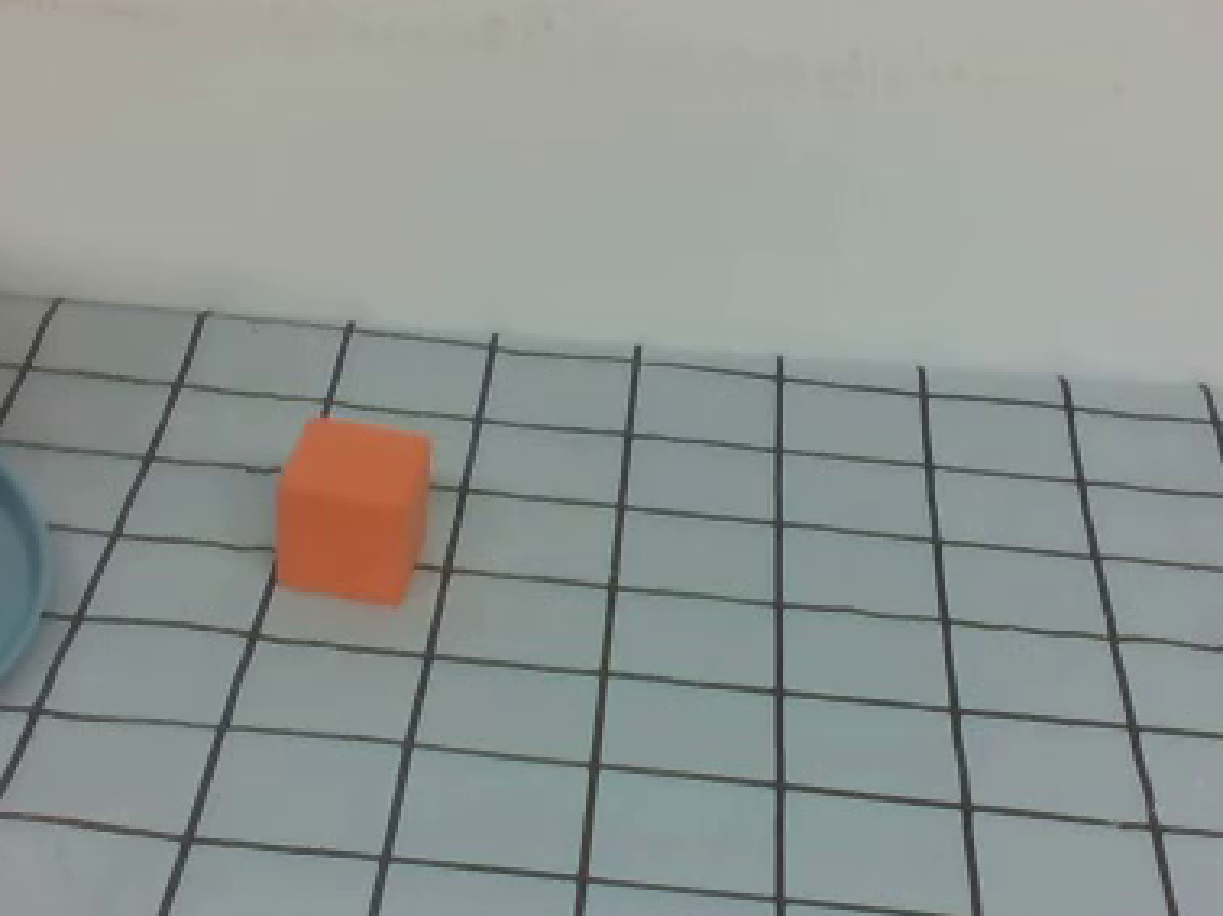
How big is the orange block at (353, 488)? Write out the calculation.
Physical size ≈ 5.0 cm
Opposite edges: (339, 594), (363, 424)
Apparent size = √((363 − 339)² + (594 − 424)²) = 172 px
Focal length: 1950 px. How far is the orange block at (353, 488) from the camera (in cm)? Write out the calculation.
Distance = focal length × physical size ÷ apparent size = 1950 × 5.0 ÷ 172 = 56.7 cm
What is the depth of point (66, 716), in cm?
51.2
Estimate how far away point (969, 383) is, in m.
0.680
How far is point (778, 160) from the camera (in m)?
0.634
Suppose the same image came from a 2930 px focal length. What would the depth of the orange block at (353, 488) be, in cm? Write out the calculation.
Distance = focal length × physical size ÷ apparent size = 2930 × 5.0 ÷ 172 = 85.2 cm
